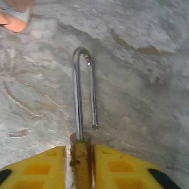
tcp to the unlatched padlock near column 77, row 114 along the approach axis, how far Answer: Estimated 1.7 centimetres.
Report the horizontal and vertical correction that brings the gripper in line with the unlatched padlock near column 77, row 114. Answer: It needs 0.1 centimetres to the left and 1.7 centimetres up.
